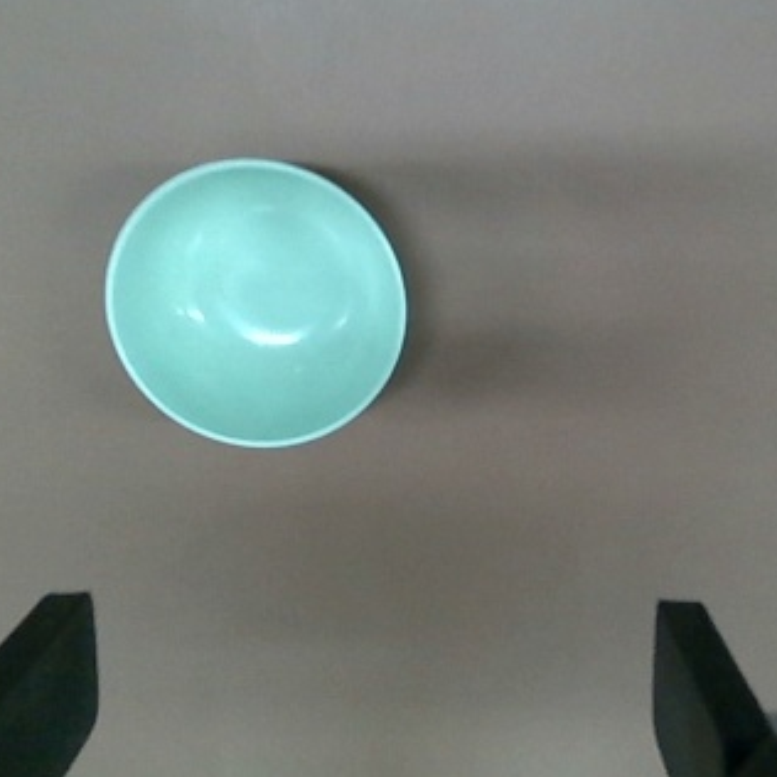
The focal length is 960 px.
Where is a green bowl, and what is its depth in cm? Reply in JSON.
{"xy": [256, 301], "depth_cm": 47.3}
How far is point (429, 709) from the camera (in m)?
0.545
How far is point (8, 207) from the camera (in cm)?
46.8
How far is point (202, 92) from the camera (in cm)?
45.2
